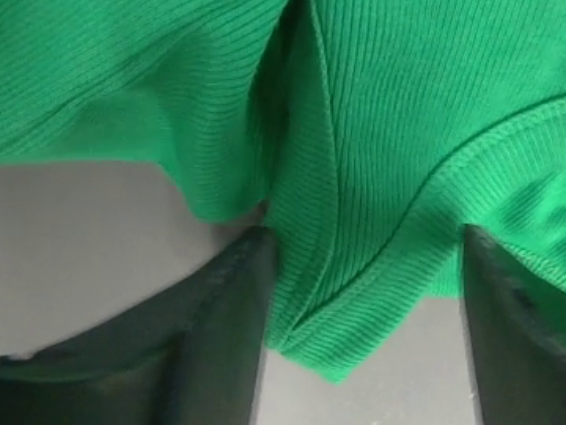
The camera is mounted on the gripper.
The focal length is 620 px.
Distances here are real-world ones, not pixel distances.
Give an estimate of the distance between the spot at column 560, row 421 and the spot at column 297, row 161.
0.086 m
Quick one: the spot at column 36, row 287 or the spot at column 434, row 247, which is farther out from the camera?
the spot at column 36, row 287
distance the spot at column 266, row 142 and the spot at column 434, row 247
0.048 m
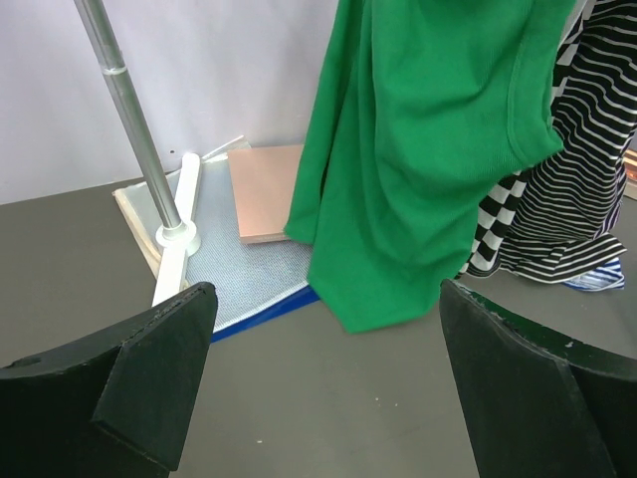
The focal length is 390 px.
Give an estimate of the distance between the spot at column 529, row 177 and the spot at column 497, row 236.
0.083 m
Quick one: the spot at column 555, row 457 or the spot at column 173, row 460, which is farther out from the camera?
the spot at column 173, row 460
distance the spot at column 371, row 82 and the spot at column 555, row 457
0.324 m
